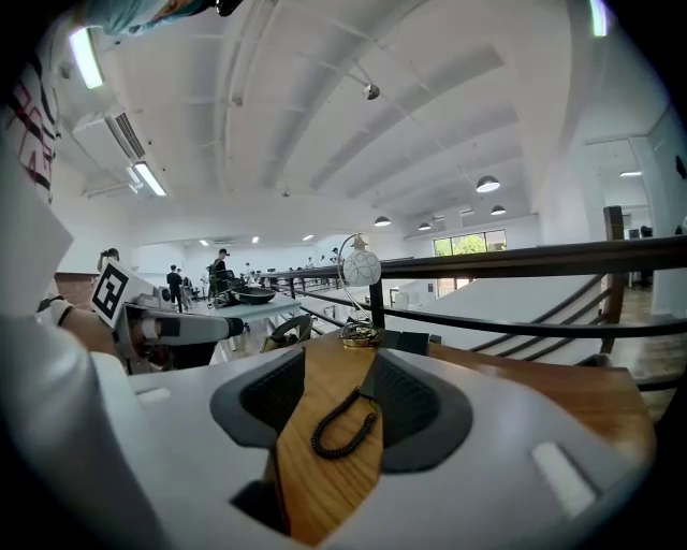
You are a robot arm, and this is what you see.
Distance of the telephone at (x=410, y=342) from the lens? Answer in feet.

Roughly 1.3 feet from the viewpoint.

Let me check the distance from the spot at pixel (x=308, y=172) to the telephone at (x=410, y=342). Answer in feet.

Straight line: 16.4 feet.

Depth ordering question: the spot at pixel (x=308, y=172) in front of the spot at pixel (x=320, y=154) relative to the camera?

No

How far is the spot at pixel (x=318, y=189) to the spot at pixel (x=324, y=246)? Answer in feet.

Estimated: 6.4 feet.

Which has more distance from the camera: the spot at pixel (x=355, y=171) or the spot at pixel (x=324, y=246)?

The spot at pixel (x=324, y=246) sits farther back.

